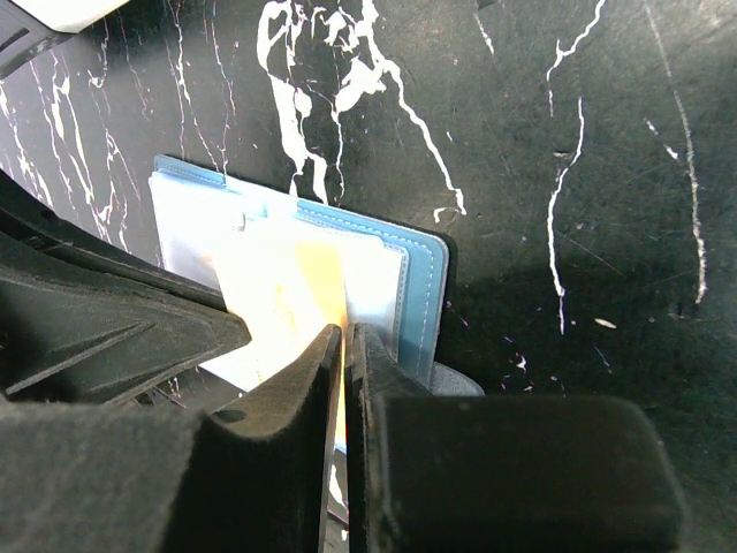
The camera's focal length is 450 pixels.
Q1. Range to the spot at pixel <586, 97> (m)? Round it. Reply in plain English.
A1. Seen from the camera, the spot at pixel <586, 97> lies at a depth of 0.09 meters.

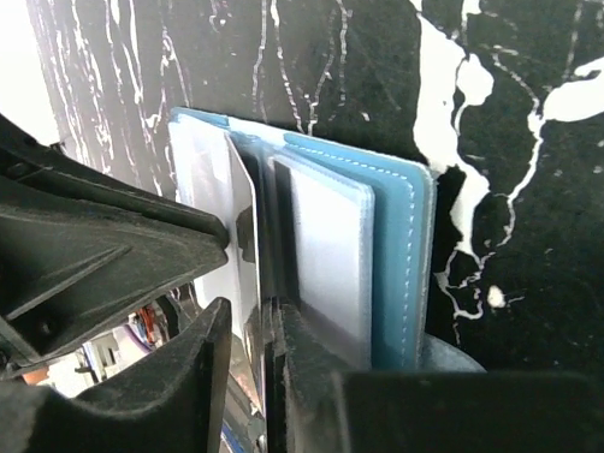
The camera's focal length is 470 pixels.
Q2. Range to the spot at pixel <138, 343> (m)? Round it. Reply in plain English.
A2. Seen from the camera, the spot at pixel <138, 343> lies at a depth of 0.49 meters.

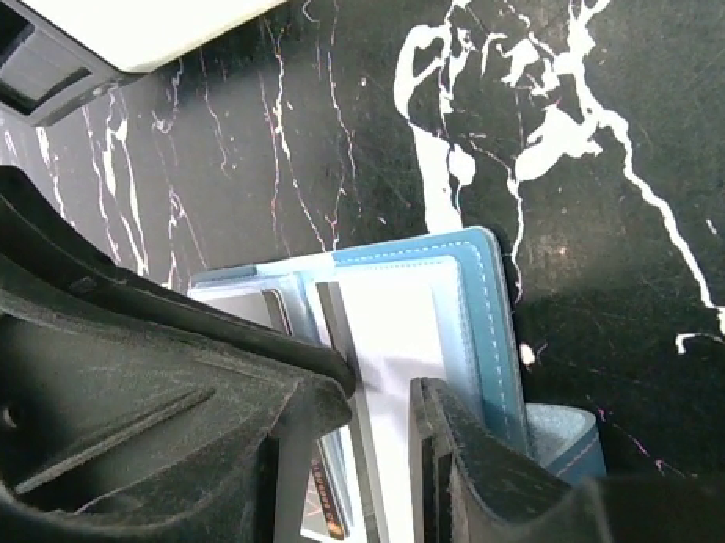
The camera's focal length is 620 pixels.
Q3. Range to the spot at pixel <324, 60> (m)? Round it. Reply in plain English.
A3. Seen from the camera, the spot at pixel <324, 60> lies at a depth of 0.16 meters.

